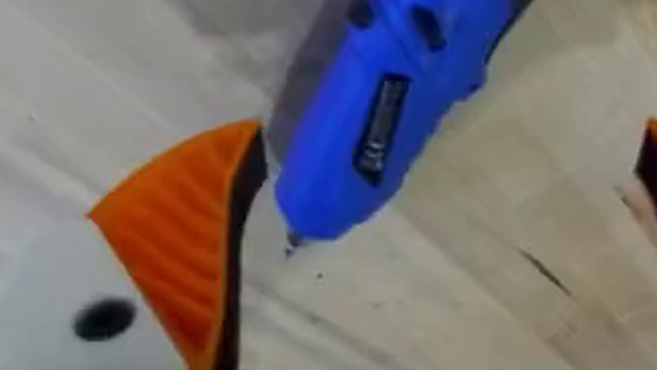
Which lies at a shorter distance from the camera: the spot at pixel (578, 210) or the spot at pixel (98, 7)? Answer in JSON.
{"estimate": "spot at pixel (98, 7)"}
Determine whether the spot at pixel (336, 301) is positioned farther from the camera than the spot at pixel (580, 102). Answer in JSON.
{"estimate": true}
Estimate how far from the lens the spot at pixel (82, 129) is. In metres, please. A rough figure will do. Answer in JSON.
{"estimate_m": 0.31}
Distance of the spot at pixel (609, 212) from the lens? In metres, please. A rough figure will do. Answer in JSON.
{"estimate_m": 0.38}
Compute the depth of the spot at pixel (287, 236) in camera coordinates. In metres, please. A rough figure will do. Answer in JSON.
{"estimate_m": 0.36}
